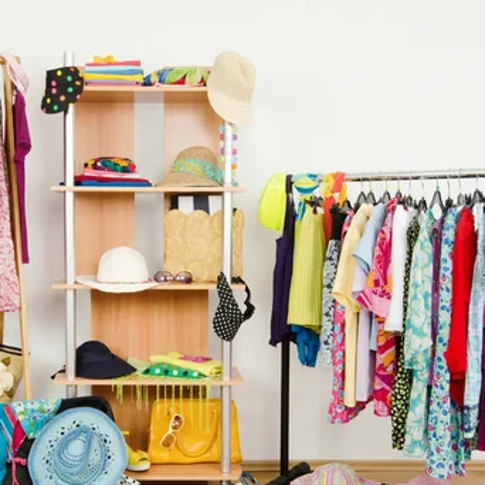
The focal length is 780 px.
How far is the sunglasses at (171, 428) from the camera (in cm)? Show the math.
Edge pixels: (180, 414), (164, 447)
True size ~ 15.7 cm
Size in pixels = sqrt((180 - 164)**2 + (447 - 414)**2) = 37 px
Distance = focal length * true size / size in pixels = 780 * 15.7 / 37 = 331.0 cm
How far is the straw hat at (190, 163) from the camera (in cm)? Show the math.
Edge pixels: (157, 184), (222, 184)
True size ~ 27.1 cm
Size in pixels = 222 - 157 = 65 px
Distance = focal length * true size / size in pixels = 780 * 27.1 / 65 = 325.2 cm
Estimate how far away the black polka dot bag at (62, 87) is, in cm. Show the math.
Edge pixels: (62, 66), (62, 113)
True size ~ 18.2 cm
Size in pixels = 113 - 66 = 47 px
Distance = focal length * true size / size in pixels = 780 * 18.2 / 47 = 302.0 cm
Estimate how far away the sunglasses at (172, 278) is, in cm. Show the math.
Edge pixels: (153, 276), (192, 277)
True size ~ 16.3 cm
Size in pixels = sqrt((192 - 153)**2 + (277 - 276)**2) = 39 px
Distance = focal length * true size / size in pixels = 780 * 16.3 / 39 = 326.0 cm
